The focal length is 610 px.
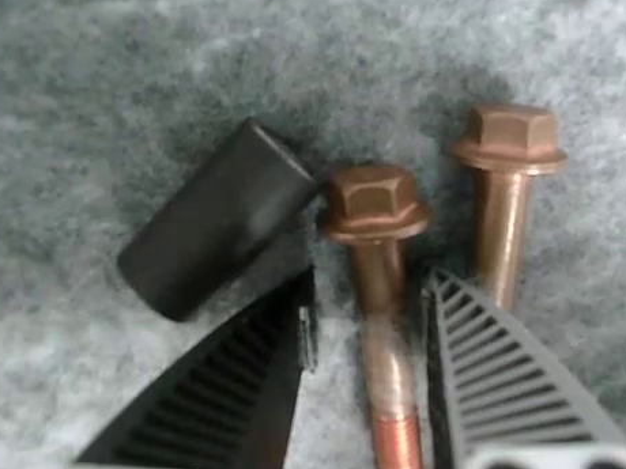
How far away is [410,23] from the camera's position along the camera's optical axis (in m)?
0.103

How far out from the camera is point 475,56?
105 mm

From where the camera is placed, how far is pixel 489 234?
10.6cm

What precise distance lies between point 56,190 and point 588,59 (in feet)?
0.316

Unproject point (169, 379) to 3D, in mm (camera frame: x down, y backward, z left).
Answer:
(22, -98, 22)

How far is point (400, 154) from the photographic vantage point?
0.110m

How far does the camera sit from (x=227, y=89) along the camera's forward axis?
0.106 metres

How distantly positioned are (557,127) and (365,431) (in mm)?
71

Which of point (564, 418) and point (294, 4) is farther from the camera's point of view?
point (294, 4)

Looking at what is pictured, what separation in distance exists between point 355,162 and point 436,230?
0.020 meters

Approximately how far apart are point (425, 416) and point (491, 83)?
0.220 ft

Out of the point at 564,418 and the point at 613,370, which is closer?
the point at 564,418

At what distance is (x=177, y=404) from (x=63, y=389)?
39 mm

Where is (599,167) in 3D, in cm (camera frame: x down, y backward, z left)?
(-1.2, -11.1, -5.3)

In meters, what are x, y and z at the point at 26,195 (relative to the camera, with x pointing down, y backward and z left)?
(-0.007, -0.110, 0.049)

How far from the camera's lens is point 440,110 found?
10.8 centimetres

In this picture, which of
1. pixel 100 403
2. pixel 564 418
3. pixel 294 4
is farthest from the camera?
pixel 100 403

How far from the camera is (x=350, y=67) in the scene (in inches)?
4.14

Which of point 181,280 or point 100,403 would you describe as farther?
point 100,403

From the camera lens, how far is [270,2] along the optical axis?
102 mm

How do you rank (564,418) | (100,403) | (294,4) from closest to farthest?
1. (564,418)
2. (294,4)
3. (100,403)

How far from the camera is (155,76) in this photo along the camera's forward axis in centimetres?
10.5

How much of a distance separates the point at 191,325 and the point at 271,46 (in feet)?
0.175
